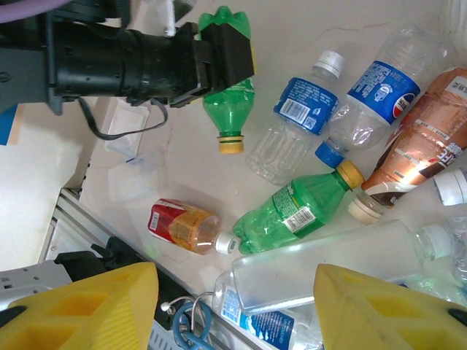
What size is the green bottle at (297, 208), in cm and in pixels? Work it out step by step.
True size ≈ 15.3 cm
Edges: (241, 241), (360, 172)
Size in the image = √((360 - 241)² + (241 - 172)²) = 138 px
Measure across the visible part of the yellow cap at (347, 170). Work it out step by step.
True size ≈ 3.0 cm
Edges: (342, 162), (359, 185)
Size in the image = √((359 - 342)² + (185 - 162)²) = 29 px
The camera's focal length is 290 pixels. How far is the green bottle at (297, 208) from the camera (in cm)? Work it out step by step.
Depth = focal length × true size / size in the image = 290 × 15.3 / 138 = 32.2 cm
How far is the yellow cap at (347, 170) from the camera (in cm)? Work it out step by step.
Depth = focal length × true size / size in the image = 290 × 3.0 / 29 = 30.0 cm
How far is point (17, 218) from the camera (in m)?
0.60
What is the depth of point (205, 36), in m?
0.27
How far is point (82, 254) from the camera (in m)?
0.40
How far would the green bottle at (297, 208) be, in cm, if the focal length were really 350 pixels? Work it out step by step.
Depth = focal length × true size / size in the image = 350 × 15.3 / 138 = 38.8 cm
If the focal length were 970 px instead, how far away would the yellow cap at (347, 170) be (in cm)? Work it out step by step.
Depth = focal length × true size / size in the image = 970 × 3.0 / 29 = 100.3 cm
